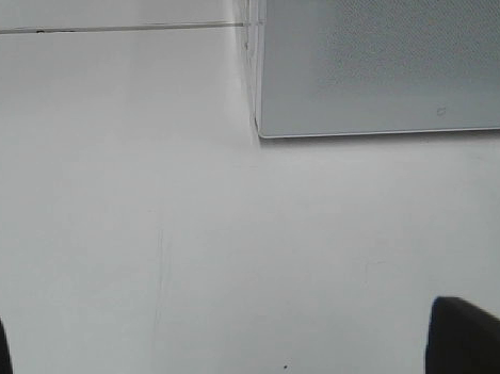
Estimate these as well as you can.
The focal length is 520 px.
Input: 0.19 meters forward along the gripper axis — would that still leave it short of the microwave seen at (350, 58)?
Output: Yes.
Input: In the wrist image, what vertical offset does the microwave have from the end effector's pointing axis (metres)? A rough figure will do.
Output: Up: 0.04 meters.
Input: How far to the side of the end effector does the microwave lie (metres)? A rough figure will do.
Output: Right: 0.12 meters.
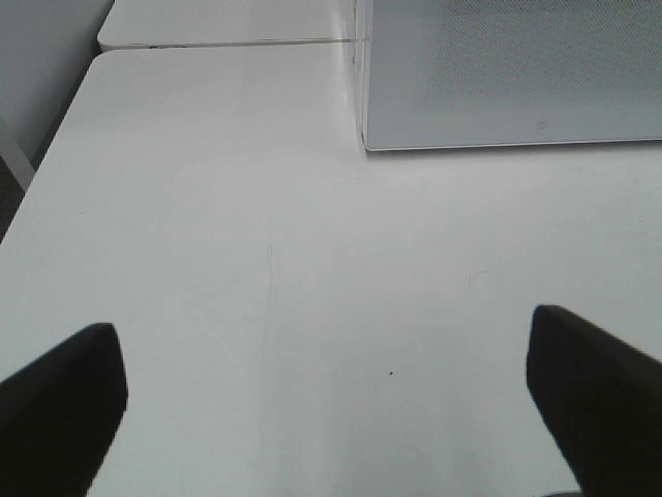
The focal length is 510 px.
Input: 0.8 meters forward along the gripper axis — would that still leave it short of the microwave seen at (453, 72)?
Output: No.
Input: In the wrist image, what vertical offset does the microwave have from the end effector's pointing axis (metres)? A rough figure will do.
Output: Up: 0.04 meters.
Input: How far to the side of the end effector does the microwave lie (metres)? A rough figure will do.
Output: Right: 0.12 meters.
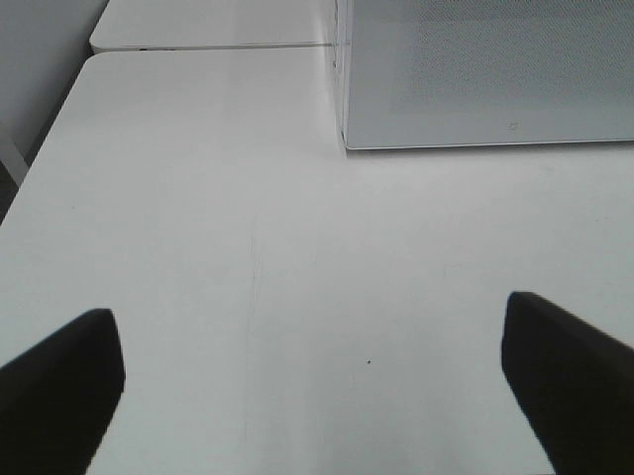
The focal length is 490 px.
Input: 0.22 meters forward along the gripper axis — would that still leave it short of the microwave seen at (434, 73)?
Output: Yes.
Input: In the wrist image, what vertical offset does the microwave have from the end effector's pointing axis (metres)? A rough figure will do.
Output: Up: 0.03 meters.
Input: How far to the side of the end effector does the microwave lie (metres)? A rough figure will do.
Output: Right: 0.12 meters.
